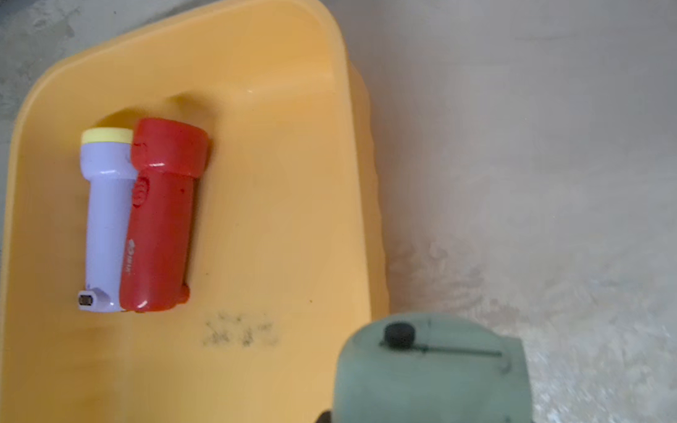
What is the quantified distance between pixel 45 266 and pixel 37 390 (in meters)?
0.08

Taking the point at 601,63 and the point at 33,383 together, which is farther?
the point at 33,383

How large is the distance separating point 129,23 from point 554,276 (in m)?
0.41

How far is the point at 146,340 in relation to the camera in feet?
1.16

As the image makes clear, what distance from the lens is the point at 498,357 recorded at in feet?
0.24

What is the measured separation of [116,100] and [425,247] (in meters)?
0.26

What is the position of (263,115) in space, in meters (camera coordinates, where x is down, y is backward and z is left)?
(-0.067, -0.328, 0.052)

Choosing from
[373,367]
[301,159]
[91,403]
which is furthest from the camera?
[91,403]

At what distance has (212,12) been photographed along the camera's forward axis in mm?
264

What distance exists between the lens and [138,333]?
36.0 cm

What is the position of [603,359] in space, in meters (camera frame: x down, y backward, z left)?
(0.075, -0.200, -0.142)

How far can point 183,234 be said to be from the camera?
329 mm

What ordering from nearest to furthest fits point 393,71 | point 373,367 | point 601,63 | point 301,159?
point 373,367 → point 601,63 → point 393,71 → point 301,159

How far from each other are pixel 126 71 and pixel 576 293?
324 mm

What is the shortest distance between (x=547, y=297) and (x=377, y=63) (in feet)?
0.59

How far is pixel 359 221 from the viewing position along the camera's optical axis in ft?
0.67

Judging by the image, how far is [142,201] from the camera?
31.6 cm

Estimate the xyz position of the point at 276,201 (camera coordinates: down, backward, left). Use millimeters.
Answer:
(-7, -313, 40)

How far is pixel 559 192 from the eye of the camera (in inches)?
8.66

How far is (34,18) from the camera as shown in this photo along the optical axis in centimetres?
48.1

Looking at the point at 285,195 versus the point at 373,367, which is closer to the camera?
the point at 373,367

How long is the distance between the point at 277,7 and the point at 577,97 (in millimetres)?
181

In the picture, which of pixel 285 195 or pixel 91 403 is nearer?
pixel 285 195
